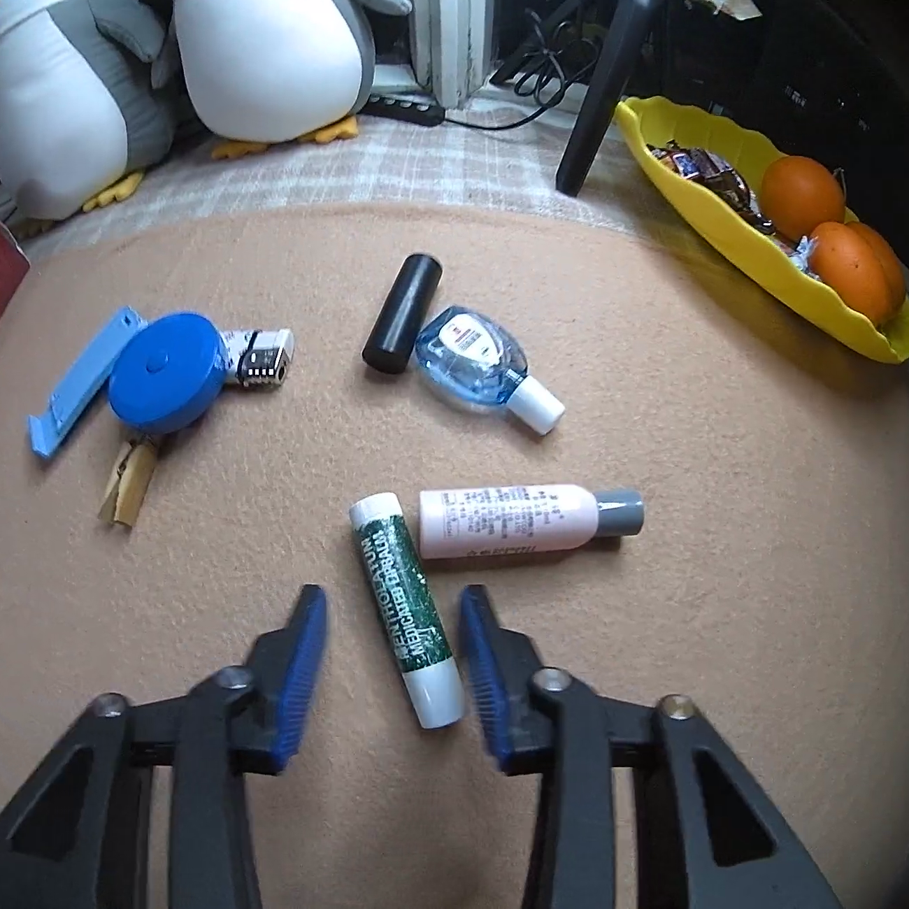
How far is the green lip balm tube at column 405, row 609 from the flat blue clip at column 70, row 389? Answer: 17.8 centimeters
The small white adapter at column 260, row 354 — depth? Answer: 15.1 centimeters
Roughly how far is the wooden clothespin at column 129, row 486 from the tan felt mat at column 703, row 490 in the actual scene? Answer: 21.7 centimeters
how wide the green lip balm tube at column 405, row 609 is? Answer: 1.6 centimeters
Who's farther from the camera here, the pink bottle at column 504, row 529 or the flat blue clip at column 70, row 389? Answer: the flat blue clip
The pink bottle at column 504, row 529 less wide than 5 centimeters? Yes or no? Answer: yes
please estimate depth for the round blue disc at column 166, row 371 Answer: 13.6 centimeters
